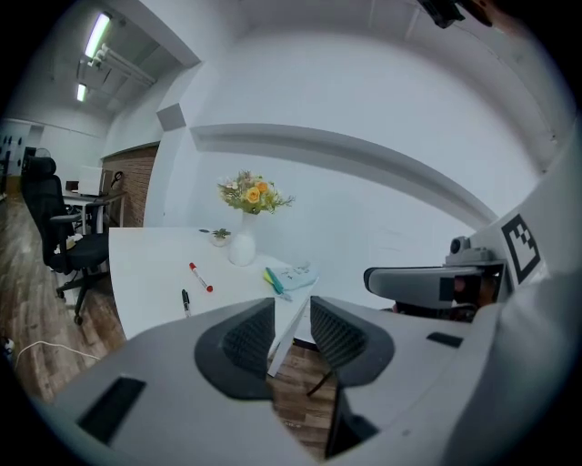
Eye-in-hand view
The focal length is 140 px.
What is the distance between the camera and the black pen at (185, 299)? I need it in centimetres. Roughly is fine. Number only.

24

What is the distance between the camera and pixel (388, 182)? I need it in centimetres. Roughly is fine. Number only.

71

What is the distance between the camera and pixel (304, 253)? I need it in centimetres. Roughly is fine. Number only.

84

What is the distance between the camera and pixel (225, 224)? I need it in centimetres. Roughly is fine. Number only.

96

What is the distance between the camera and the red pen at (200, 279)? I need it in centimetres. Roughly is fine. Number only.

32

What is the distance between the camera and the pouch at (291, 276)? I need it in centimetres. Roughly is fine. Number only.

44

